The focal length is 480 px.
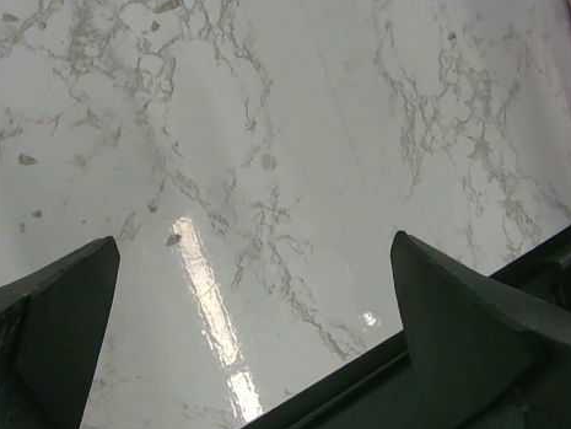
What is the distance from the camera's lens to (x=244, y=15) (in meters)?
0.361

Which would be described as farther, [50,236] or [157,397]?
[157,397]

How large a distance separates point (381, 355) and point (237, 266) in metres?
0.148

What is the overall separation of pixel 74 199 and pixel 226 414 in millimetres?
177

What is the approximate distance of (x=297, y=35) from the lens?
38.3 centimetres

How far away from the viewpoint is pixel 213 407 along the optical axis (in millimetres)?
329

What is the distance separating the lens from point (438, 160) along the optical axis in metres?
0.447

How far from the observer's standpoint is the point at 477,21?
1.604ft

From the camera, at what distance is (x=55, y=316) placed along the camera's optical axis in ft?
0.339

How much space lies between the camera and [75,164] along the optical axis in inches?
11.63

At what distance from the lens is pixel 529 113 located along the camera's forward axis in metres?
0.517

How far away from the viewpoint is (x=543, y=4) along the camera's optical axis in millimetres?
546

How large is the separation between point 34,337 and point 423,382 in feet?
0.310

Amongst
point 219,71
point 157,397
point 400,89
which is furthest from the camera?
point 400,89

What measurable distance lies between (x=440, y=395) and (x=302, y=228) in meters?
0.259

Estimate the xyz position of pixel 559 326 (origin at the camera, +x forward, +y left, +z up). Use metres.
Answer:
(0.084, -0.046, -0.019)

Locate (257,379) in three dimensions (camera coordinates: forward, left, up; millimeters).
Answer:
(346, 20, -116)

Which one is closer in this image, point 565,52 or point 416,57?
point 416,57

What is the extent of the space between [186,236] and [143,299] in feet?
0.163

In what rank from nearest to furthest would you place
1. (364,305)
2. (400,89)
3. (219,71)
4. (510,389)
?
(510,389)
(219,71)
(364,305)
(400,89)

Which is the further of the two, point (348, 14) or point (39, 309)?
point (348, 14)

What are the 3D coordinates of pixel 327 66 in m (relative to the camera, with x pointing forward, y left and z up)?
(0.395, -0.034, 0.122)

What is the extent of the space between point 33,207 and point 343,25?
0.933 feet
